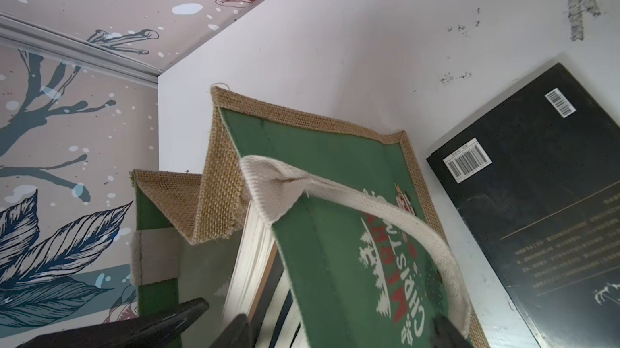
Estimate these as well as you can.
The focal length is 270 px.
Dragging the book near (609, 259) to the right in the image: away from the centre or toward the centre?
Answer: away from the centre
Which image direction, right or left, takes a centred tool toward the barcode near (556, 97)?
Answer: right
